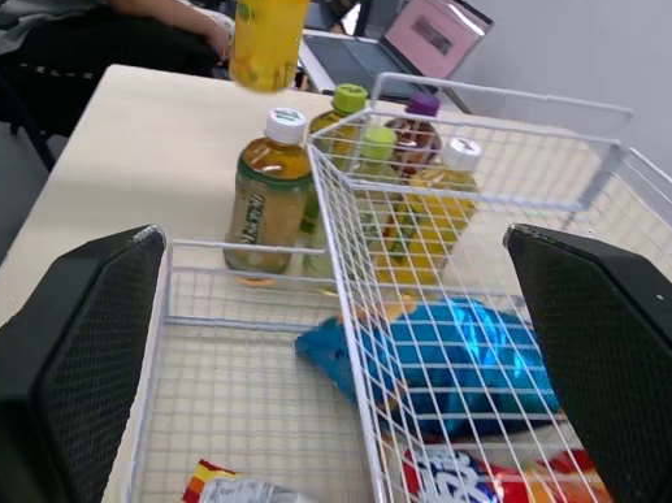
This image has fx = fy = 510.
**If two balls were rolled at equal speed straight from the camera, one to the laptop and one to the purple-capped bottle @ 417,148, which object would be hit later, the laptop or the purple-capped bottle @ 417,148?**
the laptop

**If a depth image from this camera shows near things brighter, would the purple-capped bottle @ 417,148 appear brighter than the laptop?**
yes

**Suppose the robot spins its wrist half a turn around the camera's viewing axis. Would the white cap @ 285,122 then appear right or left of the laptop?**
right

**Suppose a light puff of air blows the white cap @ 285,122 slightly toward the camera's left. Do the white cap @ 285,122 and the purple-capped bottle @ 417,148 end up closer together or further apart?**
further apart

